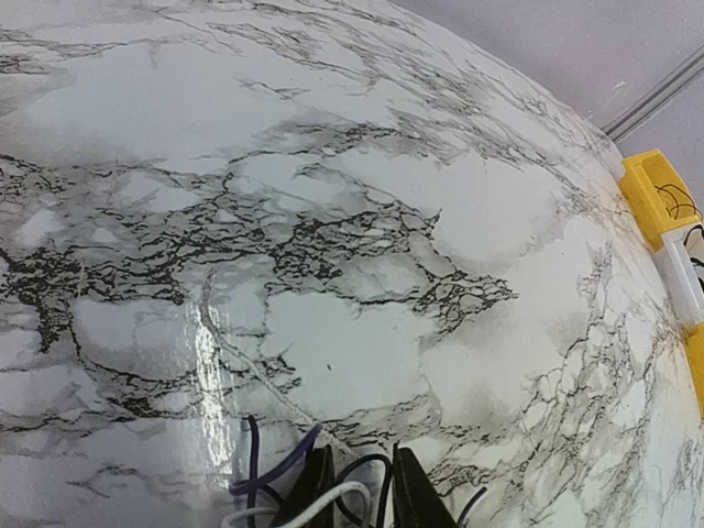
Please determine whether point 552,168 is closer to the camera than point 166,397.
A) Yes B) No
B) No

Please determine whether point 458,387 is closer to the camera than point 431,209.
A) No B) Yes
B) Yes

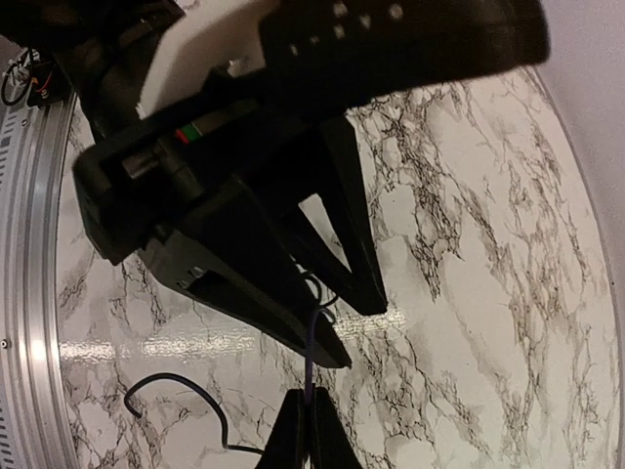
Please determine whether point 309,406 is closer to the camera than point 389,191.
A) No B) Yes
B) Yes

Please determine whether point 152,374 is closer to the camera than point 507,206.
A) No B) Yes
B) Yes

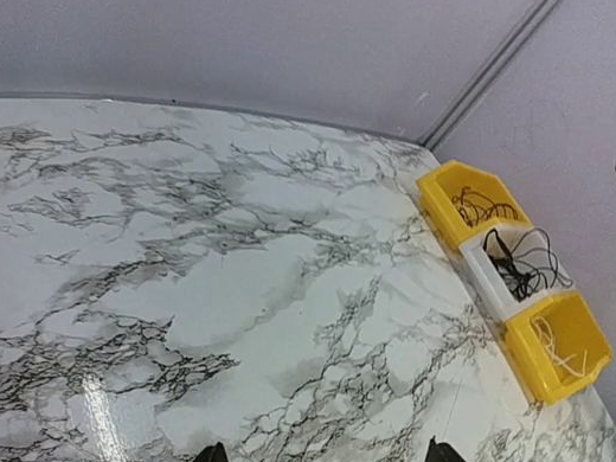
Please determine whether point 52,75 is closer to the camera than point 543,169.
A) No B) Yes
B) Yes

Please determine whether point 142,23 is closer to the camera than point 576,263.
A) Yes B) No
A) Yes

